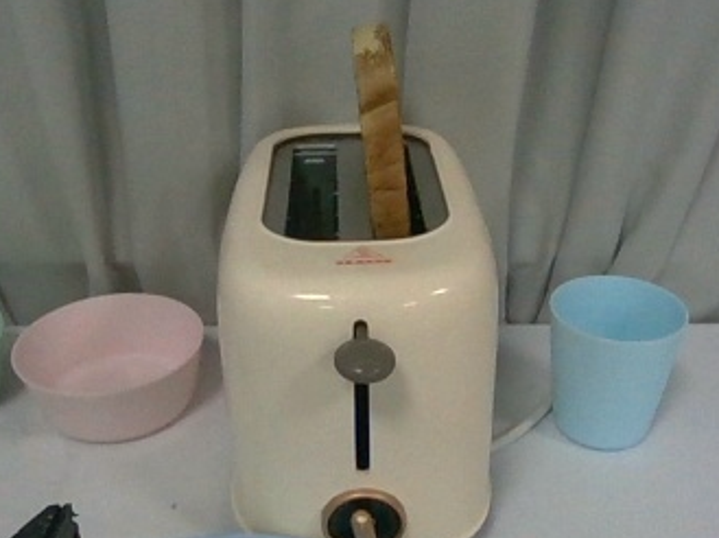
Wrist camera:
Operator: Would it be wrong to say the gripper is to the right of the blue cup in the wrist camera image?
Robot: yes
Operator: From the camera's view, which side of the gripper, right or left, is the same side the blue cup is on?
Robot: right
